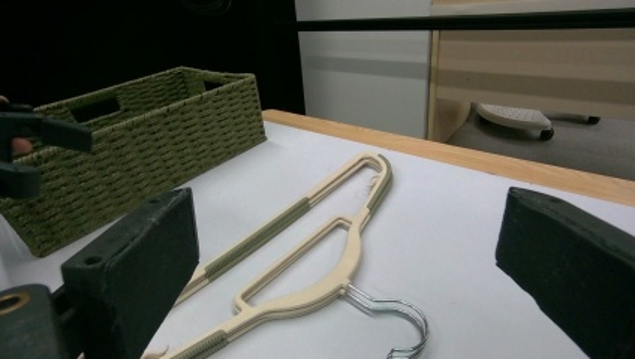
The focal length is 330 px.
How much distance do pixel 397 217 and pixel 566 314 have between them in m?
0.310

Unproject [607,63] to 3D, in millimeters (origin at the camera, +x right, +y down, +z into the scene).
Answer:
(961, -383, 1071)

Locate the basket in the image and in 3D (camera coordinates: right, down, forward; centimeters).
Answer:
(128, 159), at (-25.2, -2.6, 43.3)

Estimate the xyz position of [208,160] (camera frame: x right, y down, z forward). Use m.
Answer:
(-0.175, -0.030, 0.527)

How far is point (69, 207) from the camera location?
39.7 centimetres

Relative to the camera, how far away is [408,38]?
1423 millimetres

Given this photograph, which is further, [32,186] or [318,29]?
[318,29]

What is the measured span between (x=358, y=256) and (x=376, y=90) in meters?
1.433

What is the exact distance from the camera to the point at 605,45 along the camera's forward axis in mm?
1056

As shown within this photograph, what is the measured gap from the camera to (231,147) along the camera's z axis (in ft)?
1.819

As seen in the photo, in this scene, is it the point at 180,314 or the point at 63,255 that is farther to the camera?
the point at 63,255

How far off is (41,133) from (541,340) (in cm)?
44.7

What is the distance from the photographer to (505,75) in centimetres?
128.9

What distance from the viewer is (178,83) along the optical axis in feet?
2.316

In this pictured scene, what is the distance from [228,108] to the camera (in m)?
0.532

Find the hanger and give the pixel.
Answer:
[300,247]

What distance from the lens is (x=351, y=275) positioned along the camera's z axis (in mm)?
312

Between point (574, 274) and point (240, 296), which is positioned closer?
point (574, 274)

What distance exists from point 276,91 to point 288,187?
3.982ft
